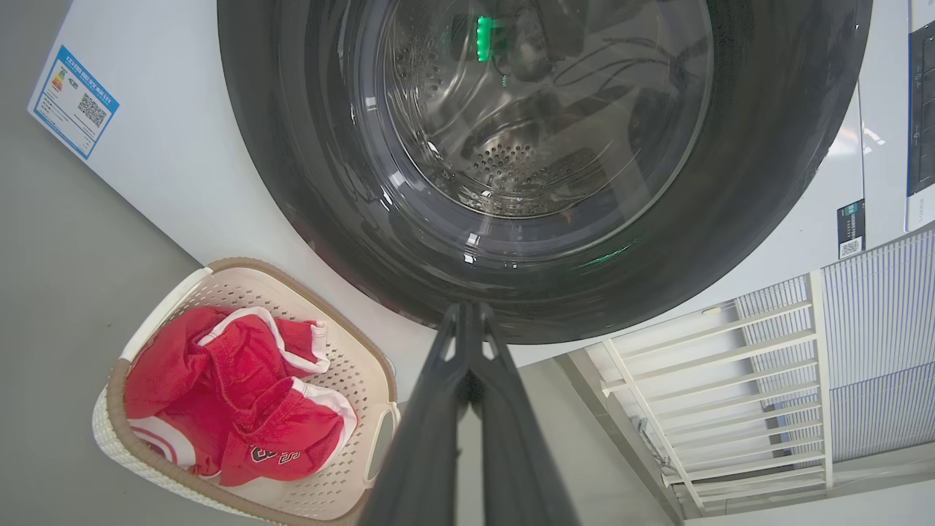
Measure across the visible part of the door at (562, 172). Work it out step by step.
Actual span ~ 50.5 cm
Opposite edges: (258, 172), (816, 172)
Span in the image = 816 - 258 = 558 px
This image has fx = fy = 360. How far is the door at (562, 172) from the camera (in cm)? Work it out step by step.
Distance from the camera = focal length * actual span / span in the image = 360 * 50.5 / 558 = 32.6 cm
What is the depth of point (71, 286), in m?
0.37
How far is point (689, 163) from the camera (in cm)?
32.3
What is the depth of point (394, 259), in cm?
40.1
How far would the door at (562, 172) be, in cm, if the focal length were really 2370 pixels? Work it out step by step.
Distance from the camera = focal length * actual span / span in the image = 2370 * 50.5 / 558 = 214.5 cm
